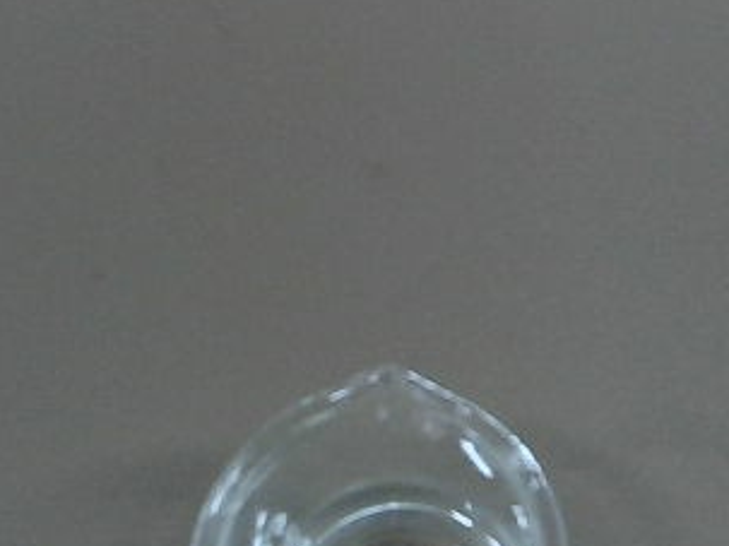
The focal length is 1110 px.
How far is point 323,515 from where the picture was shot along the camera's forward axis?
208 mm

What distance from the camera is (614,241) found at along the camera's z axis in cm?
23.4

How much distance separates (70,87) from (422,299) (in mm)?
101

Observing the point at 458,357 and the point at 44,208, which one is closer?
the point at 458,357

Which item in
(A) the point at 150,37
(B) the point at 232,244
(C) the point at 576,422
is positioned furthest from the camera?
(A) the point at 150,37

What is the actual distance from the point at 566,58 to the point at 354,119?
52 mm

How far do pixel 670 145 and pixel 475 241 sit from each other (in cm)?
5.0

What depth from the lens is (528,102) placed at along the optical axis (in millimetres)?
253

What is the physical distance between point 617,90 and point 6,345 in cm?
14.5

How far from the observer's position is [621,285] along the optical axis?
0.752ft

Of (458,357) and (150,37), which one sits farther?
(150,37)

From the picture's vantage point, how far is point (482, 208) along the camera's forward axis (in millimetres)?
240

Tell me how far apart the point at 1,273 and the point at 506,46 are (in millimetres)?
125

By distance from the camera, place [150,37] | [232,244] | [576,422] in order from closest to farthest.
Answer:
[576,422] → [232,244] → [150,37]

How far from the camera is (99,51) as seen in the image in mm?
269

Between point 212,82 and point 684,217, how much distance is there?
113mm

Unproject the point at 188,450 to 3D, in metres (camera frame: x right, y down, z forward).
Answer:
(-0.034, 0.034, 0.220)

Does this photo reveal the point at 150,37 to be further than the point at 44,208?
Yes

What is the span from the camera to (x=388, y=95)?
0.26 m

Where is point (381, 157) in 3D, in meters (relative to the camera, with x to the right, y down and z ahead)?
(0.004, -0.026, 0.249)

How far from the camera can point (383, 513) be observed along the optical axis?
0.695 ft

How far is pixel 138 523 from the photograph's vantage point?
21.5cm

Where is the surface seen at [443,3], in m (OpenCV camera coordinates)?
(0.019, -0.066, 0.268)
